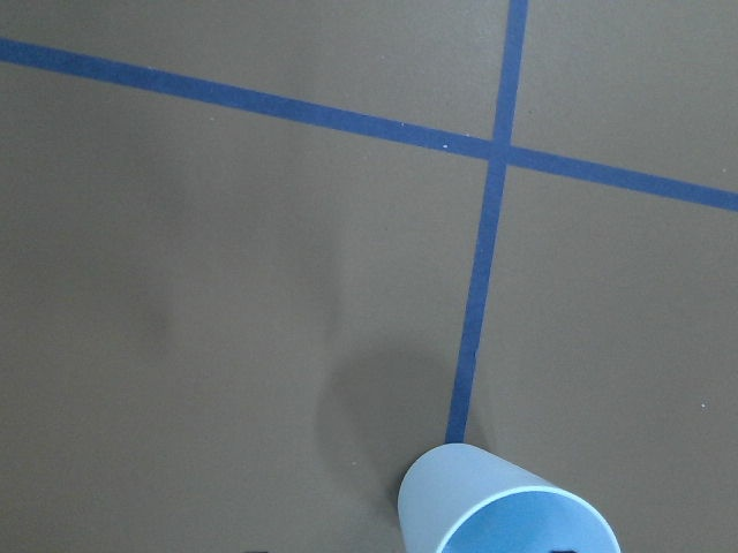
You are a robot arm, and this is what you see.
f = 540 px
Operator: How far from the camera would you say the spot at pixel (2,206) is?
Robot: 9.2 inches
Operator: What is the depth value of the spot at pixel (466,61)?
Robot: 10.5 inches
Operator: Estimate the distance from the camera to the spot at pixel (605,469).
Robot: 11.3 inches
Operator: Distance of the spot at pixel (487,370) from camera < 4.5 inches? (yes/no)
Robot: No
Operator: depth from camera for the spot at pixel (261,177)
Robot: 9.9 inches
